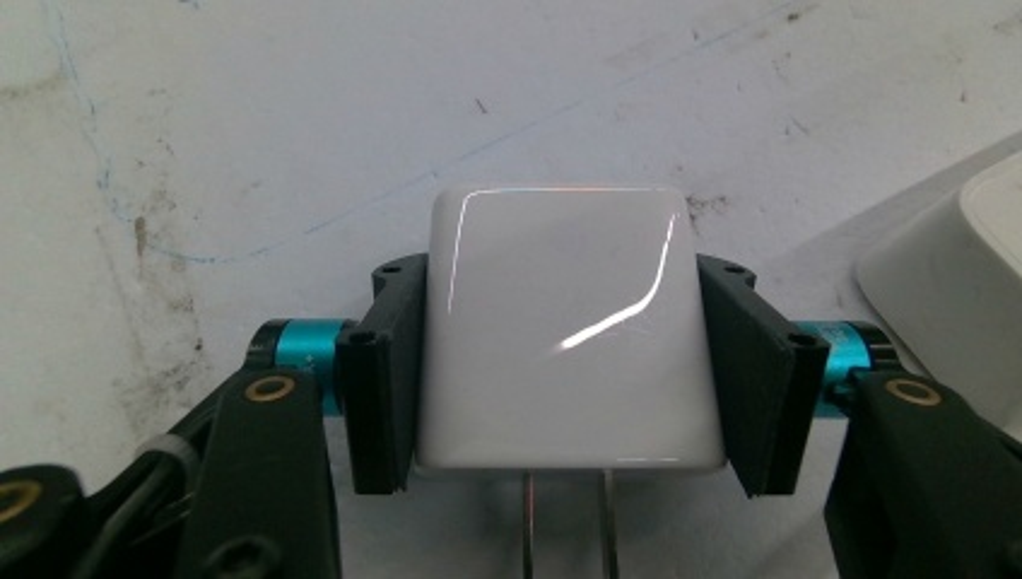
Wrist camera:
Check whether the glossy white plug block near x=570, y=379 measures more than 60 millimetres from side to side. No
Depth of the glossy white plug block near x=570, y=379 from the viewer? About 0.08 metres
